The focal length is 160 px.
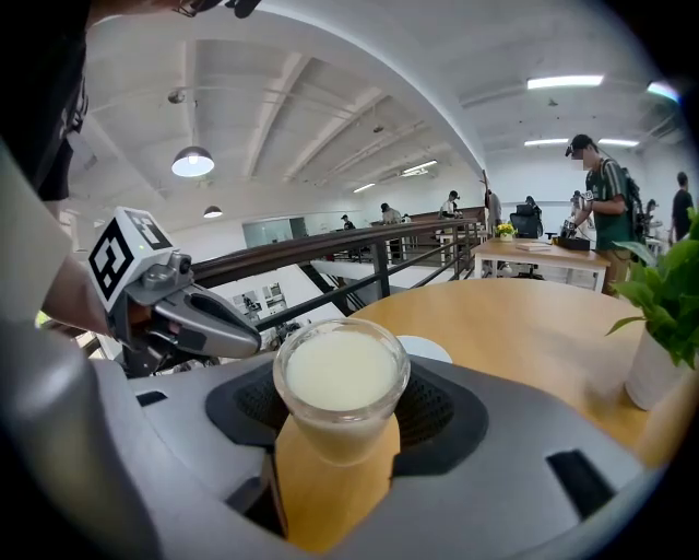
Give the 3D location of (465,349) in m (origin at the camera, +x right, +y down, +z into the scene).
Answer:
(0.221, 0.137, 0.254)

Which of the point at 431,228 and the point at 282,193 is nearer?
the point at 431,228

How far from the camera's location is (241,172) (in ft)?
14.42

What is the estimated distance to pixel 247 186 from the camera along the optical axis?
4934 mm

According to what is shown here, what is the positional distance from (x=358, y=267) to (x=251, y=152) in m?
4.41

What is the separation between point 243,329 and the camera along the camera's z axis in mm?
150

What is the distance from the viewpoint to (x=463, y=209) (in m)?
4.86

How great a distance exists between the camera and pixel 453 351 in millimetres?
259

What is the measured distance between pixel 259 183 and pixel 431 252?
6392mm

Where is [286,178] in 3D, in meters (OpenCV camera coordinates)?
(-2.292, -3.705, 5.576)

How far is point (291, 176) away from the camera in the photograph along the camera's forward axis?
533.9 centimetres

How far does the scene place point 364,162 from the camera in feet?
16.44

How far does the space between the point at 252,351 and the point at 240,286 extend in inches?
272.65

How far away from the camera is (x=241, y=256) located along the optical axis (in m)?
0.41

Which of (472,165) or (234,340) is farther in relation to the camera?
(472,165)

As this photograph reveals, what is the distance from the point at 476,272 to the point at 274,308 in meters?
7.29

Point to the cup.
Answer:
(341, 374)

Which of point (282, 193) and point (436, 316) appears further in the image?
point (282, 193)
